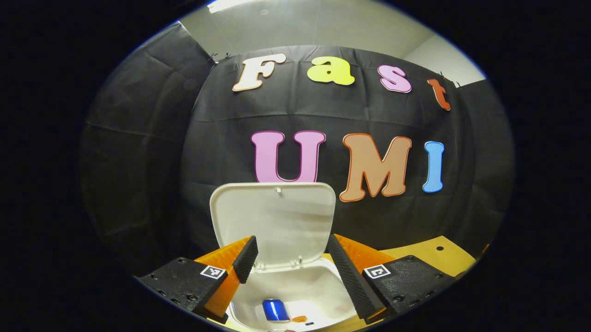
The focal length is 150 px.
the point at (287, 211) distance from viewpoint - 0.196 meters
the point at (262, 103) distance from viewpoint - 0.585 meters
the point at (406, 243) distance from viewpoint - 0.514 meters
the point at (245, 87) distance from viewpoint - 0.599 meters
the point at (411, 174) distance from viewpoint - 0.505 meters
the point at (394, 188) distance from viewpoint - 0.528 meters
